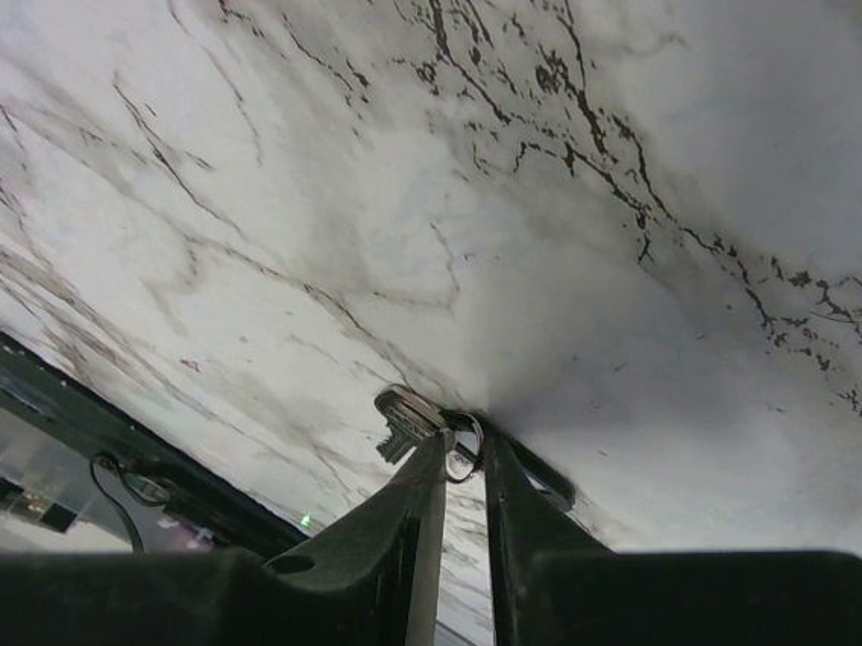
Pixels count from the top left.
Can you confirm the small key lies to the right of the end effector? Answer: No.
